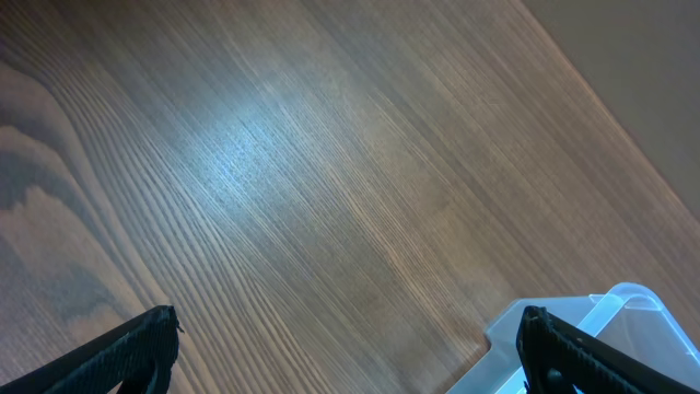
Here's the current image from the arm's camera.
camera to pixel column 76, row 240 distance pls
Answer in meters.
Roughly 0.32 m.

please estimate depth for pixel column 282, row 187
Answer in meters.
The depth is 0.37 m.

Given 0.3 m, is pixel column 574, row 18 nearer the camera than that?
No

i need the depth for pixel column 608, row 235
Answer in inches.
Pixel column 608, row 235 sits about 17 in away.

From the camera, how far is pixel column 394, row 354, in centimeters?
The camera is 36 cm from pixel column 394, row 354.

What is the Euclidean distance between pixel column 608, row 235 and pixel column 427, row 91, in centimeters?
roughly 29 cm

